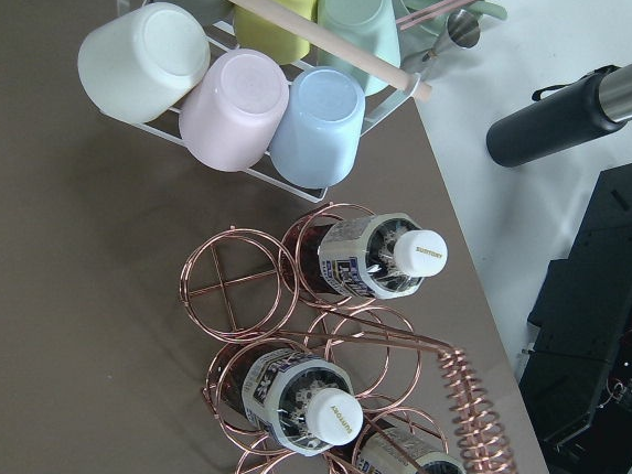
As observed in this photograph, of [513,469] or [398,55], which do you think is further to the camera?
[398,55]

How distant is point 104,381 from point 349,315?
0.239m

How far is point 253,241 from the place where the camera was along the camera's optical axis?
0.505 metres

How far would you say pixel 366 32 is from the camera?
15.48 inches

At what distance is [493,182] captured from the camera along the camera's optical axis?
0.729 meters

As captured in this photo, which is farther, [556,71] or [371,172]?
[556,71]

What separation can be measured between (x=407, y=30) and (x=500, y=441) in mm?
588

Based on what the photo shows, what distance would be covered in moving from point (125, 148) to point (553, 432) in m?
0.556

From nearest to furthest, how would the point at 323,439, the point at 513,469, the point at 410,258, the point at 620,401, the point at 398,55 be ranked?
1. the point at 513,469
2. the point at 323,439
3. the point at 410,258
4. the point at 398,55
5. the point at 620,401

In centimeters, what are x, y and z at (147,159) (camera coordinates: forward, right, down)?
(48.8, -15.9, -7.3)

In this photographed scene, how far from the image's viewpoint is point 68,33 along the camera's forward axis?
0.478 m

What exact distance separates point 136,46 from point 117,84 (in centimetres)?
3.9

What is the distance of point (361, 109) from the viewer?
37.9 cm

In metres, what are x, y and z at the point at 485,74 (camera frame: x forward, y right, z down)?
(0.744, 0.246, -0.236)

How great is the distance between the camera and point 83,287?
460 millimetres

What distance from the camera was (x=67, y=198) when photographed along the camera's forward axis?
1.521 ft

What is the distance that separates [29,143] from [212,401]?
285mm

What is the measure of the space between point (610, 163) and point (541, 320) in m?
0.296

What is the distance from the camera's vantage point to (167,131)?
0.493 m

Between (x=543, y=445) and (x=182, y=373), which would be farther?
(x=543, y=445)

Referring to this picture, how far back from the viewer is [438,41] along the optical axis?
628 millimetres

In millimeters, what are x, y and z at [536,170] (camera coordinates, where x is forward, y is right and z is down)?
(755, 326, -99)

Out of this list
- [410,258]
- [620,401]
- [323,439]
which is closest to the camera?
[323,439]
